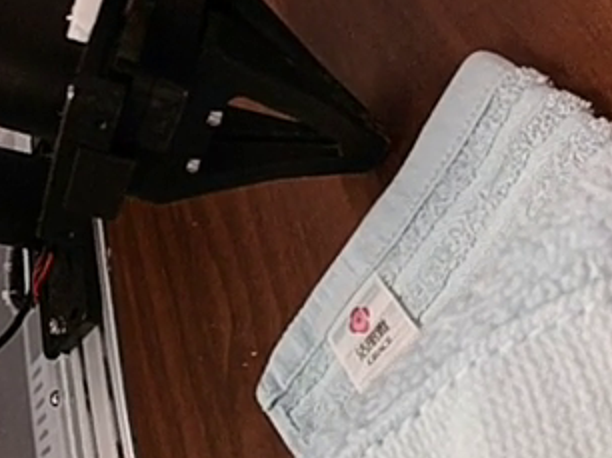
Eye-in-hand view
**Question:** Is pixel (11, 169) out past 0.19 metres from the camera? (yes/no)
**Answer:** yes

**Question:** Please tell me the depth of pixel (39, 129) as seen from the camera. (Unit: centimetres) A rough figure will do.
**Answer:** Around 19 centimetres.

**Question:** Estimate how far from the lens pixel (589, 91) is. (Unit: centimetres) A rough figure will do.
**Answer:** Roughly 18 centimetres.

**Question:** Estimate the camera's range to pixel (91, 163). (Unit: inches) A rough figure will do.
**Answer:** It's roughly 7 inches from the lens.

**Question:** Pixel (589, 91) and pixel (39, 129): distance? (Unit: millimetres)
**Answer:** About 158 millimetres apart.

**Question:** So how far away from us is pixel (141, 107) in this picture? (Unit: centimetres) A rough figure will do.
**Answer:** Roughly 16 centimetres.

